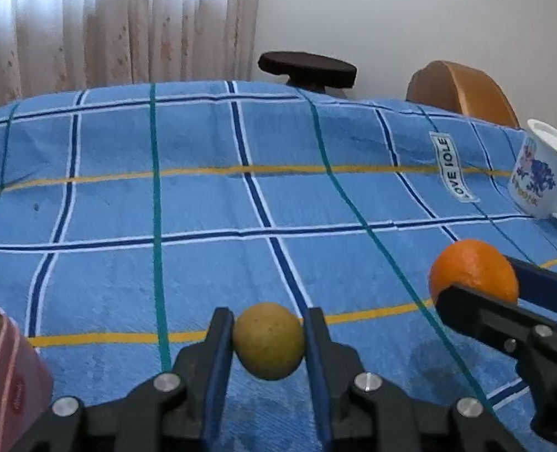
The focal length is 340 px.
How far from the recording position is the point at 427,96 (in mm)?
1490

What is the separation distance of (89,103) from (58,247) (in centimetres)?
15.8

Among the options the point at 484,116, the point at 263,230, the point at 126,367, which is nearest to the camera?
the point at 126,367

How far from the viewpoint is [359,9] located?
6.428ft

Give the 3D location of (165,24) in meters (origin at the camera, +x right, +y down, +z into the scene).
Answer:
(-0.514, -0.940, 1.306)

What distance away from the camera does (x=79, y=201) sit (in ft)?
0.779

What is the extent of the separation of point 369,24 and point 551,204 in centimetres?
221.0

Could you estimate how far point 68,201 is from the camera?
235 mm

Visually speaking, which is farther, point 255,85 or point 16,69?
point 16,69

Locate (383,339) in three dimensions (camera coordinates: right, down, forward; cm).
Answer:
(5.9, 6.3, 17.5)

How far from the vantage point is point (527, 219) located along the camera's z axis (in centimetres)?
31.9

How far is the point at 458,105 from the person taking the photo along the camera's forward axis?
1100 millimetres

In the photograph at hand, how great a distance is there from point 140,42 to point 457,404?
4.880 feet

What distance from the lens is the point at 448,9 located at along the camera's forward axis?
1766 millimetres

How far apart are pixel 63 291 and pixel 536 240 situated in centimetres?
41.5

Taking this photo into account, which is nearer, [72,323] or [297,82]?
[72,323]

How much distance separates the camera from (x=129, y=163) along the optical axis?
0.892 ft

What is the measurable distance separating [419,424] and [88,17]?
1369mm

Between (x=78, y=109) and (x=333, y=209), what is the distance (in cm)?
25.4

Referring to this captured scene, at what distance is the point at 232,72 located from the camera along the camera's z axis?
2.071m

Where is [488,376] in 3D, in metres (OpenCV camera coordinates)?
(0.124, 0.087, 0.156)

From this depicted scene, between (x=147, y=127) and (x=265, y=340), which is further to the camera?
(x=147, y=127)

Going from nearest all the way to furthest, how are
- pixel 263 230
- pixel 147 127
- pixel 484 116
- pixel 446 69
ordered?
pixel 263 230, pixel 147 127, pixel 484 116, pixel 446 69
